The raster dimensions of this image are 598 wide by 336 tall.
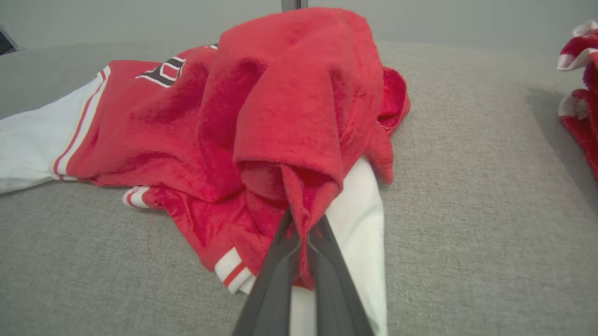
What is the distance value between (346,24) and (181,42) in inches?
11.90

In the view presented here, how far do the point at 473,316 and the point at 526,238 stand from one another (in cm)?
5.8

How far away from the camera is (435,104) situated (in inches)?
7.68

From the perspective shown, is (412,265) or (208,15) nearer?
(412,265)

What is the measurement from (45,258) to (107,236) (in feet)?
0.130

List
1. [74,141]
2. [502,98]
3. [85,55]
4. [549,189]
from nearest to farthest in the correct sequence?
1. [549,189]
2. [74,141]
3. [502,98]
4. [85,55]

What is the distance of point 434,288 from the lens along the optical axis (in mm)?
113

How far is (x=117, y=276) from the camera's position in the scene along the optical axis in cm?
12.3

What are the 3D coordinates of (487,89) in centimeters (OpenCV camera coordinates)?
(17.8, -9.3, 21.1)

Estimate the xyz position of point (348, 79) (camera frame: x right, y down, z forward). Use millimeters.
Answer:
(21, -45, 95)

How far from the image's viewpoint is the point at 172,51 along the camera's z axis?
29.5 cm

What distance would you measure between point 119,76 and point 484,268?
30.7 cm

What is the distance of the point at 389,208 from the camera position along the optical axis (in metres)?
0.136

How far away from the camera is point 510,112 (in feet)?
0.618

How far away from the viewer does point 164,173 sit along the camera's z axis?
0.135 m

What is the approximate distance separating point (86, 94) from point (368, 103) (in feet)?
0.869

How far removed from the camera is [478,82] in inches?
8.62

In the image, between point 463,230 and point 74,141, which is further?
point 74,141

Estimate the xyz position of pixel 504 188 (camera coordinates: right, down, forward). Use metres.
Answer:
(0.131, 0.001, 0.143)

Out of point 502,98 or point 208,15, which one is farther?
point 208,15

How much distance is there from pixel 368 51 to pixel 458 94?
0.466ft

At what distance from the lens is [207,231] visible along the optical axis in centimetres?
12.6

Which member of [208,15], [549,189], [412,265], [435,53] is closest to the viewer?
[412,265]
